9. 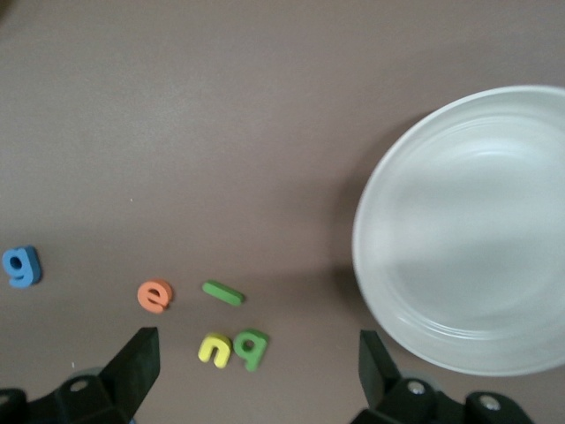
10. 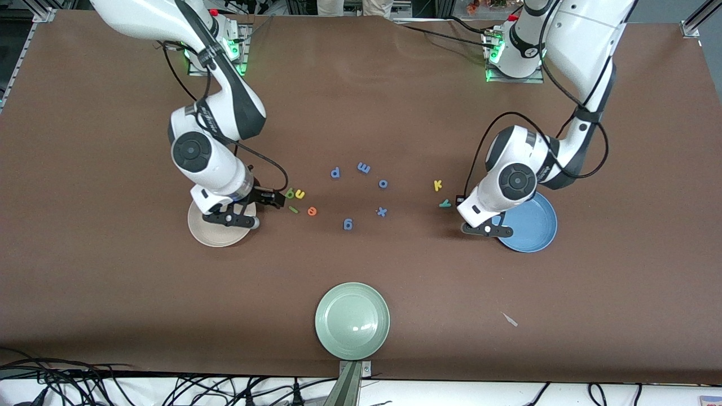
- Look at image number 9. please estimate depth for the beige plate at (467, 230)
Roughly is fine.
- approx. 0.25 m
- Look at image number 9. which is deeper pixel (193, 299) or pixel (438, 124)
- pixel (193, 299)
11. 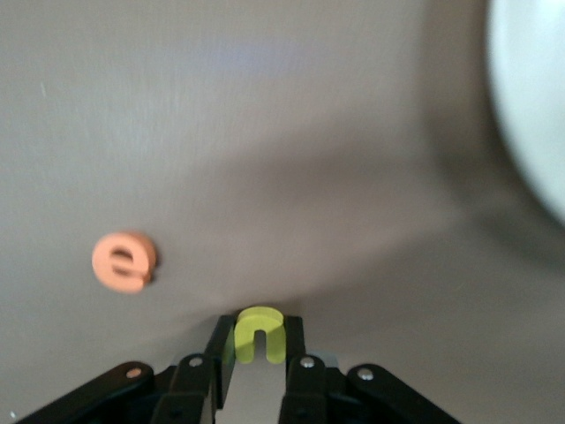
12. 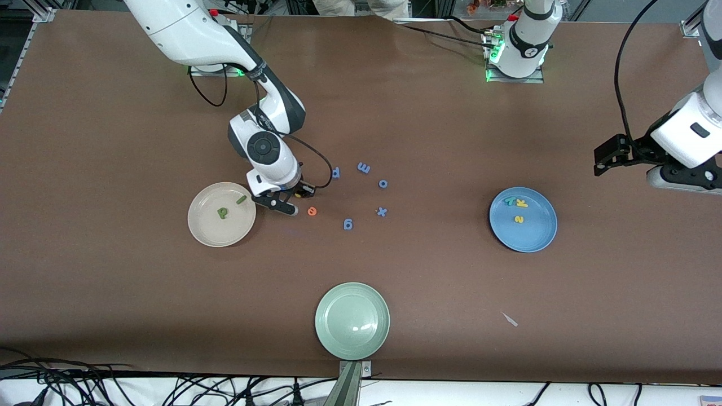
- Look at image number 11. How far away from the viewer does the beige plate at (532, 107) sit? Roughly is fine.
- approx. 0.14 m
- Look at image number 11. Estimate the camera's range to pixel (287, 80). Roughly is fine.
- approx. 0.14 m
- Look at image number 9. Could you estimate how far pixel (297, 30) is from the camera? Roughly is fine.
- approx. 0.23 m
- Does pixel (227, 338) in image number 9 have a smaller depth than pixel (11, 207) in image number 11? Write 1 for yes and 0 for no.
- 0
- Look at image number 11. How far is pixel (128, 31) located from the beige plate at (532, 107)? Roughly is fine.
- approx. 0.17 m
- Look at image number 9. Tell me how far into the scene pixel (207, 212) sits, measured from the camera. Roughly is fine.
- approx. 0.26 m
